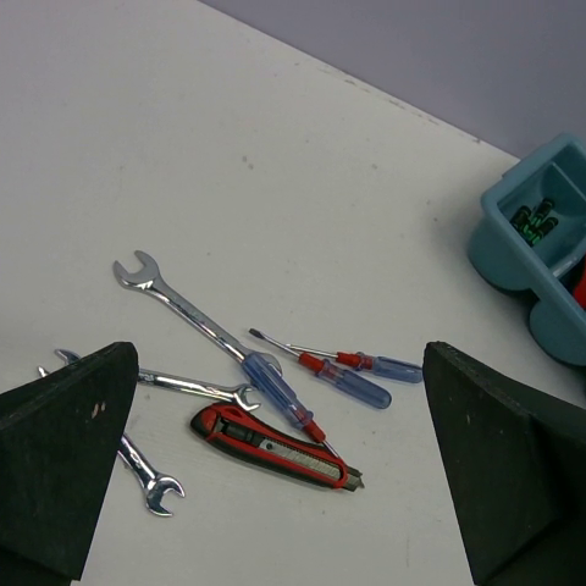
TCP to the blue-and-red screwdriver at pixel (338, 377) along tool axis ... 0.153 metres
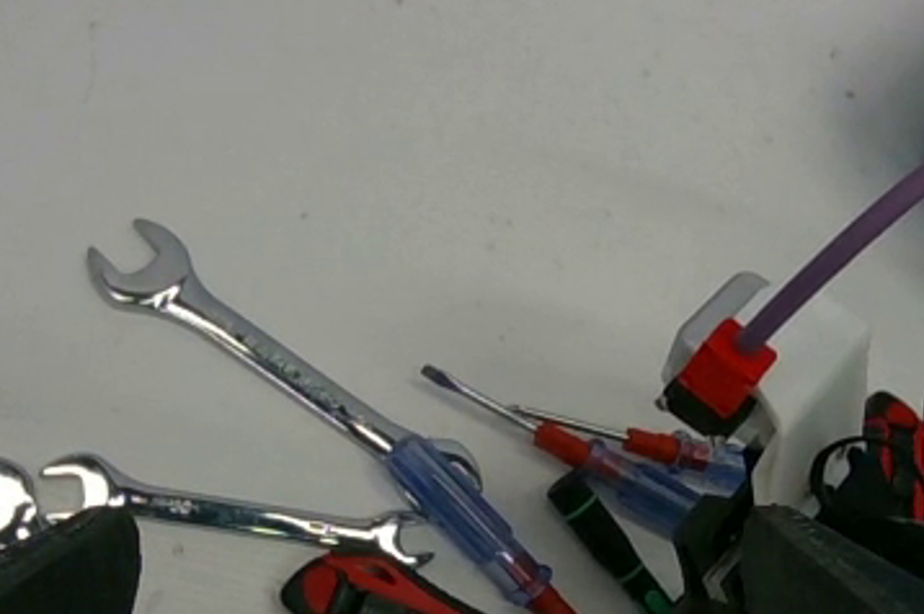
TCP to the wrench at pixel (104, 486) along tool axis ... 0.135 metres
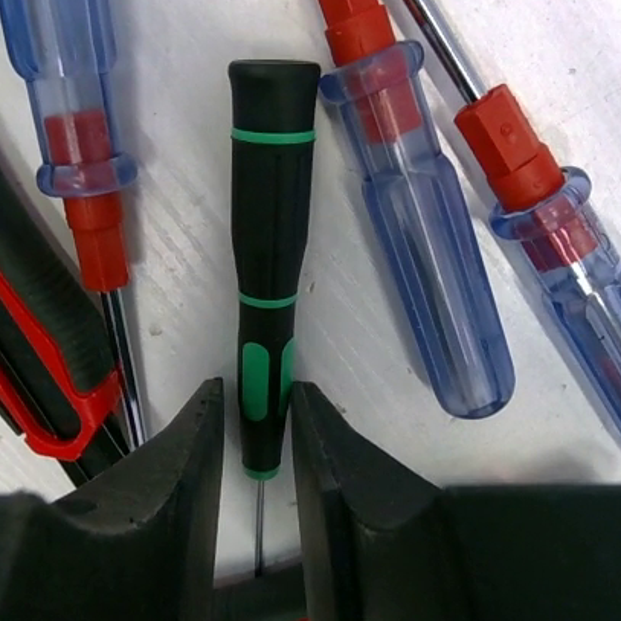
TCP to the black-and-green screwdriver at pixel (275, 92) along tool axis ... 0.015 metres
